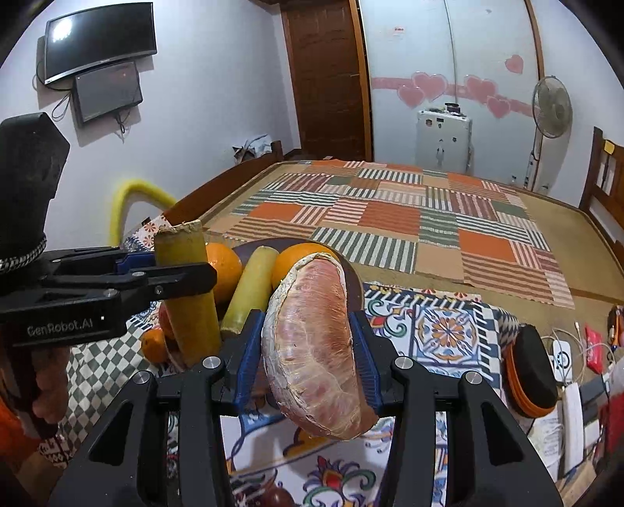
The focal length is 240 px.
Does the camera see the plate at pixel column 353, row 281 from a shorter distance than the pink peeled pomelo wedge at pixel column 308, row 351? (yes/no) no
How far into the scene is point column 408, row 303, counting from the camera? 219 mm
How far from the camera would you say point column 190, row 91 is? 1235 mm
